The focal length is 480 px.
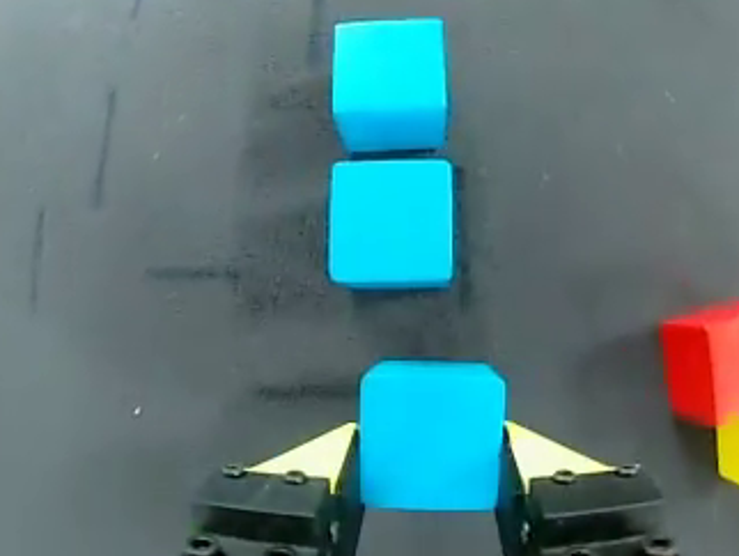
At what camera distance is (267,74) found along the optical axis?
0.158 m

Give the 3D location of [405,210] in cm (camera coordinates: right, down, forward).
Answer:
(0.9, -1.7, 11.7)

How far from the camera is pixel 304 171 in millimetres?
153

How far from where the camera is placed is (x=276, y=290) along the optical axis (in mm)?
150

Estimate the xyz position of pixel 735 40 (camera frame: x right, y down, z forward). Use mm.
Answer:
(148, -97, 138)

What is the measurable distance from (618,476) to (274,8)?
18.2cm

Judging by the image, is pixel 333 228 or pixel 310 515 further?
pixel 333 228

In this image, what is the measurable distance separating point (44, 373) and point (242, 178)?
0.113 m

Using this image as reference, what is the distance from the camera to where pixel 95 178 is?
0.162 metres

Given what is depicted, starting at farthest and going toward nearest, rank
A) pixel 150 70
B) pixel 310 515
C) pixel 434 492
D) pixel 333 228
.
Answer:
pixel 150 70
pixel 333 228
pixel 434 492
pixel 310 515

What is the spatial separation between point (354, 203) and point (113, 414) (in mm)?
118

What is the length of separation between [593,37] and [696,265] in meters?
0.089

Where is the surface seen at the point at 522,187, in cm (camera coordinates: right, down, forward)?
(4.7, -2.8, 14.4)

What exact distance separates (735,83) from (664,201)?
0.066 metres

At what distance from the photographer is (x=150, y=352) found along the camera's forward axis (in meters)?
0.153

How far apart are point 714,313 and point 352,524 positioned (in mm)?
120

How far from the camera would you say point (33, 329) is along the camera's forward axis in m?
0.161

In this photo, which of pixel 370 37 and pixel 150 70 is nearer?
pixel 370 37

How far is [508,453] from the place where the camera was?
93 mm

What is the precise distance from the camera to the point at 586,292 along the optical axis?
13.8 centimetres

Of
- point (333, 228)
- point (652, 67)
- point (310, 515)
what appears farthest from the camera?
point (652, 67)

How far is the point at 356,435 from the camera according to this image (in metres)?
0.103

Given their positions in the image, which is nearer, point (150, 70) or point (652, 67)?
point (652, 67)
